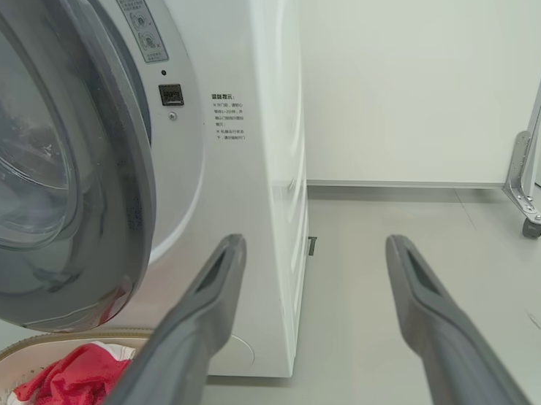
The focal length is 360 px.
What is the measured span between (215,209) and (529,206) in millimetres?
884

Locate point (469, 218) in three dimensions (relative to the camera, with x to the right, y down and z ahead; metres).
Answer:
(0.572, 0.044, 0.979)

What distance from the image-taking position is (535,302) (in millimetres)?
669

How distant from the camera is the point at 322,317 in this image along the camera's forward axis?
704 millimetres

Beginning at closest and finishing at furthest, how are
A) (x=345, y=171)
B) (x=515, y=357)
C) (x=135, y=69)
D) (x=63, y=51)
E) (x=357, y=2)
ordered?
1. (x=63, y=51)
2. (x=135, y=69)
3. (x=515, y=357)
4. (x=357, y=2)
5. (x=345, y=171)

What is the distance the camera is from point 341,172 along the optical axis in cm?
104.9

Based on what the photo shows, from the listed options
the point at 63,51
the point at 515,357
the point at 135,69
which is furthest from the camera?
the point at 515,357

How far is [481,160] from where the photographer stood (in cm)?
95.5

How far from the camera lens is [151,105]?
39.4 cm

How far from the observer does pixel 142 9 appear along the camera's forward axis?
35.5 centimetres

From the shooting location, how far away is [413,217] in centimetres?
101.7

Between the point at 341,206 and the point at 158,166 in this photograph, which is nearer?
the point at 158,166

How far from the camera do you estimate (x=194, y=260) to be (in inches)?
17.99

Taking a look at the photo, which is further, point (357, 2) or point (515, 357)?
point (357, 2)

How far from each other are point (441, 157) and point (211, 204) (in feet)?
2.58

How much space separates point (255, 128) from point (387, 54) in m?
0.66

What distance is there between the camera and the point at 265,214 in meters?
0.41

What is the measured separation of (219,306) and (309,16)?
0.93m

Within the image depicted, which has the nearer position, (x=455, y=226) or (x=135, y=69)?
(x=135, y=69)

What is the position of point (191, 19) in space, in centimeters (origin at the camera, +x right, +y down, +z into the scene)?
(-6.8, -16.0, 33.6)

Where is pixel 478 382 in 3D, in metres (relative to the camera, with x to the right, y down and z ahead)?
(0.038, 0.033, 0.058)

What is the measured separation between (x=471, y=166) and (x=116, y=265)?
3.146 ft

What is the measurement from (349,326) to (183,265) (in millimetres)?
378
